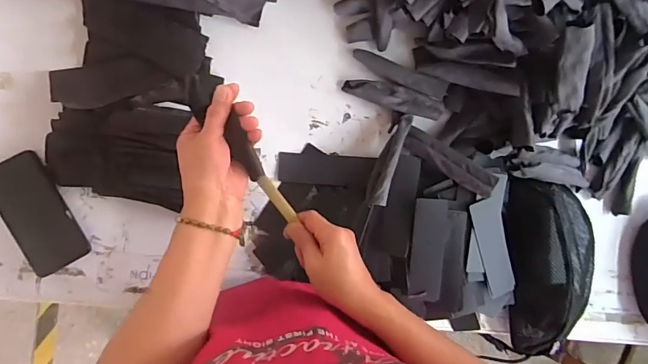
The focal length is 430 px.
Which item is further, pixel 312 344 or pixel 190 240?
pixel 190 240

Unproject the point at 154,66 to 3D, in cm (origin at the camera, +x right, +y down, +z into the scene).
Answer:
(-23.9, -16.3, 60.5)

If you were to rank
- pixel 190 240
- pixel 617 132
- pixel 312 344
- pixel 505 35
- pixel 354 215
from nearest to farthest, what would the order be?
pixel 312 344
pixel 190 240
pixel 505 35
pixel 354 215
pixel 617 132

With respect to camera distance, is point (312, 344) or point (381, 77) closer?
point (312, 344)

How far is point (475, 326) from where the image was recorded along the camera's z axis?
0.728 m

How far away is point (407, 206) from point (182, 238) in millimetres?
351

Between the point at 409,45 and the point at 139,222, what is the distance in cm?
49.6

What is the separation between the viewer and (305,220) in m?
0.497

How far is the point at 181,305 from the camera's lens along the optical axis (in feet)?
1.294

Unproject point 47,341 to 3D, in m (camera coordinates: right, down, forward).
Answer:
(-0.830, 0.479, 1.296)

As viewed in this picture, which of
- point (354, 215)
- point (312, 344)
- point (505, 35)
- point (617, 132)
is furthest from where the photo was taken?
point (617, 132)

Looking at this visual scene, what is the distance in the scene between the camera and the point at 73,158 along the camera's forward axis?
0.590 meters

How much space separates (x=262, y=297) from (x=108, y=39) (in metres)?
0.415

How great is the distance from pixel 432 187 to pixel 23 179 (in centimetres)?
58.8

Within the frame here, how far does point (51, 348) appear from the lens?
1.295 m

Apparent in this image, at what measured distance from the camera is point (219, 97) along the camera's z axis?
44.8cm

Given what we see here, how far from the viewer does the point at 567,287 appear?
0.670 m

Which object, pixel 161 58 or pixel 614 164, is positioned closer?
pixel 161 58

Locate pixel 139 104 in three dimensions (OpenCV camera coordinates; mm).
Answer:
(-254, -108, 592)

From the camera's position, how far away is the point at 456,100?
69.5 centimetres

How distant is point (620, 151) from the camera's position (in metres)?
0.748

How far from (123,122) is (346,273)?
1.216 ft

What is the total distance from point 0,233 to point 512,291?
764mm
